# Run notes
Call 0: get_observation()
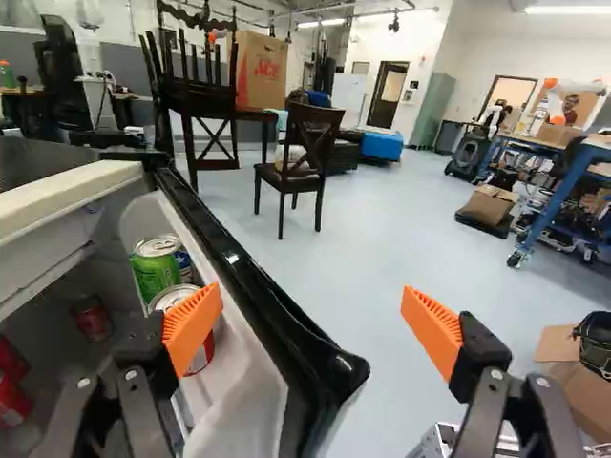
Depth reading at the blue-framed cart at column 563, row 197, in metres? approximately 1.59 m
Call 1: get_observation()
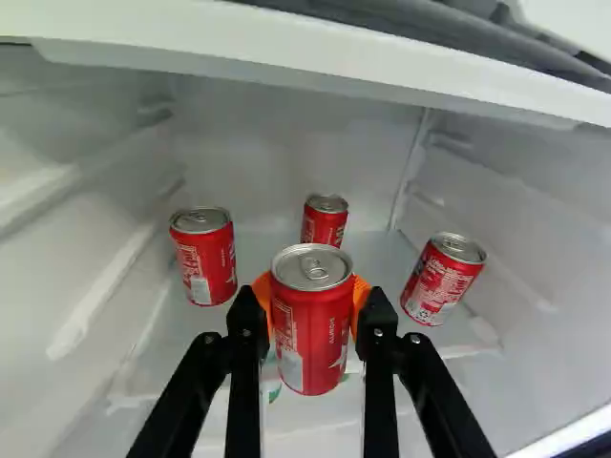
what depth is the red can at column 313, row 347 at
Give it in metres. approximately 0.14 m
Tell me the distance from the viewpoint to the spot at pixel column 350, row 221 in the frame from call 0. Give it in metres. approximately 2.13 m
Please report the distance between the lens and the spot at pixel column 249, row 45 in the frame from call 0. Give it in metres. approximately 2.07 m
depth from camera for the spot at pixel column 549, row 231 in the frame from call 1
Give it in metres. approximately 0.21 m
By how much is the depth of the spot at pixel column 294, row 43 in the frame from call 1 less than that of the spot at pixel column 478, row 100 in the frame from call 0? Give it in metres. 5.21 m
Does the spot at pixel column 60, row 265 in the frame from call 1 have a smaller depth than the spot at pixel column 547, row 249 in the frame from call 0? yes
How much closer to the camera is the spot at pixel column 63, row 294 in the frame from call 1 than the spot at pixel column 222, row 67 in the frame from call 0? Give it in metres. 1.97 m
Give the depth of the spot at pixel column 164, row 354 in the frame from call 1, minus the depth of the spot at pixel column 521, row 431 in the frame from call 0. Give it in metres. 0.12 m
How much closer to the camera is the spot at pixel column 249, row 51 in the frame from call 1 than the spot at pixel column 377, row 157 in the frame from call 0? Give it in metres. 3.92 m
